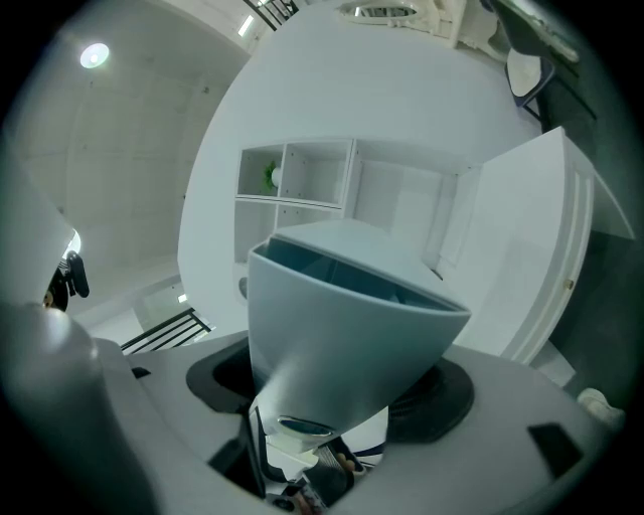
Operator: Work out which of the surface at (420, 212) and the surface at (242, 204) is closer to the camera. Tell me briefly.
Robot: The surface at (420, 212), I think.
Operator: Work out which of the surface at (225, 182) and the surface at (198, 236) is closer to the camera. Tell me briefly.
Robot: The surface at (225, 182), I think.
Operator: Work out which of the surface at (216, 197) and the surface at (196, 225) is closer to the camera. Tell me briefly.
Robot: The surface at (216, 197), I think.
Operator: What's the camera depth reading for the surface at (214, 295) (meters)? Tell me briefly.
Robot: It's about 1.540 metres away.
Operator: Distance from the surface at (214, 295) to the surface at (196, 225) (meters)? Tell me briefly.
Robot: Roughly 0.824 metres.
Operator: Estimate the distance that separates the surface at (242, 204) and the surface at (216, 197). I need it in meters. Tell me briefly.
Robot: It comes to 0.647 metres.
